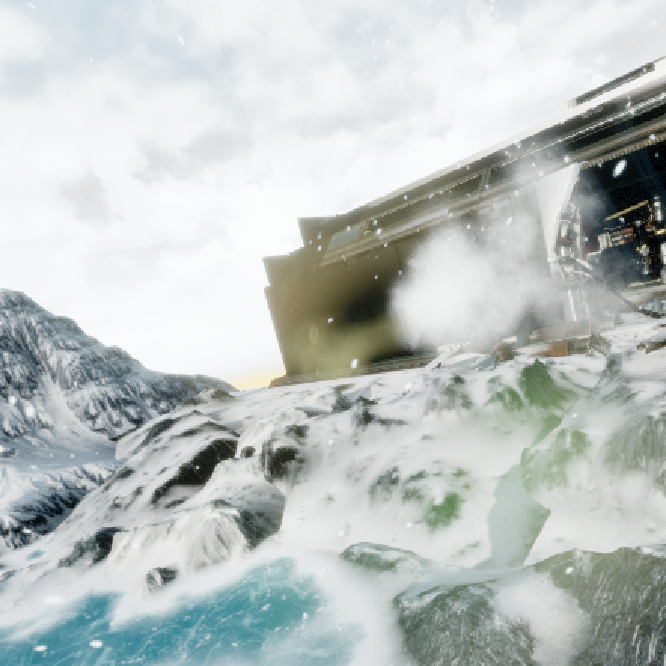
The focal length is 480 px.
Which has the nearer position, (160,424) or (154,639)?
(154,639)

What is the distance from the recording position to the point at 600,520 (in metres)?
3.79

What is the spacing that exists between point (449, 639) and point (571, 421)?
3.24 meters

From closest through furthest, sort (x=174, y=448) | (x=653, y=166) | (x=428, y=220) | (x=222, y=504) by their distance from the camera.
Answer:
(x=222, y=504), (x=174, y=448), (x=428, y=220), (x=653, y=166)

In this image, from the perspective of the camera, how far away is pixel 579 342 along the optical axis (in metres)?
7.06

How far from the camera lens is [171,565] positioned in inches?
213

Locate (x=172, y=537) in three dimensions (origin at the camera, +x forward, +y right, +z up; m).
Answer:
(5.91, -1.95, -2.53)

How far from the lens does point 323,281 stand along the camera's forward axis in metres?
13.1

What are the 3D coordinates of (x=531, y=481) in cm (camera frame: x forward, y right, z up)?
(455, 200, -150)

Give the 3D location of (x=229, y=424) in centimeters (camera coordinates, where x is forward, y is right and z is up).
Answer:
(1016, -211, -194)

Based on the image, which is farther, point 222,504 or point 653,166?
point 653,166

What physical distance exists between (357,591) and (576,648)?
205cm

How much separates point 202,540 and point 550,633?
400 cm

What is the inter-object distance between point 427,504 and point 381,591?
3.40 feet

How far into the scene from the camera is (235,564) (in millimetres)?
5365

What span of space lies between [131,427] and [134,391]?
1.46 m

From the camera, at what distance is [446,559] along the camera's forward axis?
4036 millimetres

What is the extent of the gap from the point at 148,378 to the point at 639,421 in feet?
45.7

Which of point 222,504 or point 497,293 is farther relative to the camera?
point 497,293

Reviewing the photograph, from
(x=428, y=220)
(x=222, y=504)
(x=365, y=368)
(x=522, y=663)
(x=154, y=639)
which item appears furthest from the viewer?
(x=365, y=368)

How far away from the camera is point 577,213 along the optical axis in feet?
28.2

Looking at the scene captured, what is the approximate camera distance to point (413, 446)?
5.79m

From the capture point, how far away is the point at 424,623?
3131mm
